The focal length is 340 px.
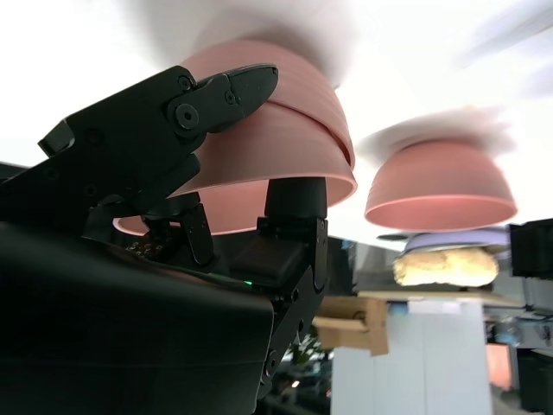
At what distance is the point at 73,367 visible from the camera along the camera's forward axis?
2.47 inches

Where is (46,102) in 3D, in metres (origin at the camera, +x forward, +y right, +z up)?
(0.256, -0.177, 0.082)

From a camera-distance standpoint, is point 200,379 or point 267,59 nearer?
point 200,379

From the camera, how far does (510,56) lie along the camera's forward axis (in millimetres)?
185

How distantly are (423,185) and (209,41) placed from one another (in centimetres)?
17.2

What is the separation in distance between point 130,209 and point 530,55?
0.715ft

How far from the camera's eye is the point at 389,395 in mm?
2006

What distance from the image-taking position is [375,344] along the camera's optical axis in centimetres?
189.3

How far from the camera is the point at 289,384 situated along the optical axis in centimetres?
525.7

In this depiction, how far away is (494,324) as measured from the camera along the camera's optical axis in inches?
77.22

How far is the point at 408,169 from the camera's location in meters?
0.26

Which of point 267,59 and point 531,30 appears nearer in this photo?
point 267,59

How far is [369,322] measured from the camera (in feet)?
6.13

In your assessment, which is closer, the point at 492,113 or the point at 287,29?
the point at 287,29

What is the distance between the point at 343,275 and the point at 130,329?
1.00 meters

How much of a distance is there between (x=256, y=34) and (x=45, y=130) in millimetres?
231

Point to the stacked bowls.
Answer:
(276, 129)

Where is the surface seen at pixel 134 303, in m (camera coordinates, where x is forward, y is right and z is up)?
(0.070, -0.030, -0.019)
